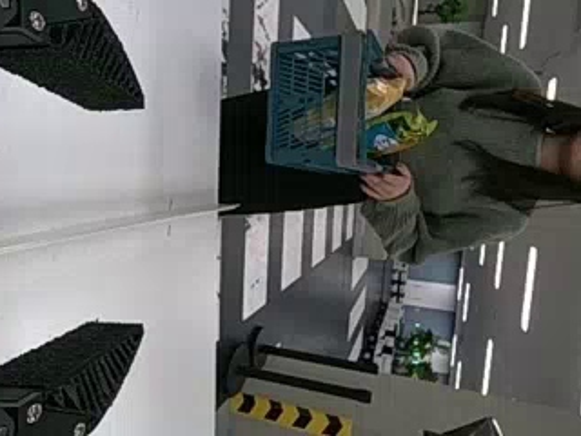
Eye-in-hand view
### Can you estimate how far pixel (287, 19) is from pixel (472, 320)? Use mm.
The distance is about 9604 millimetres.

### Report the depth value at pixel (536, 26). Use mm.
It's about 6475 millimetres away.

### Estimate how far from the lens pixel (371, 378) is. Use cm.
Roughly 295.7 centimetres.

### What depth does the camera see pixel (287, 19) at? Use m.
Roughly 2.972 metres.

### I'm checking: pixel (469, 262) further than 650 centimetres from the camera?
Yes.

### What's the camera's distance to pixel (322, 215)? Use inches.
Close to 176.6 inches.

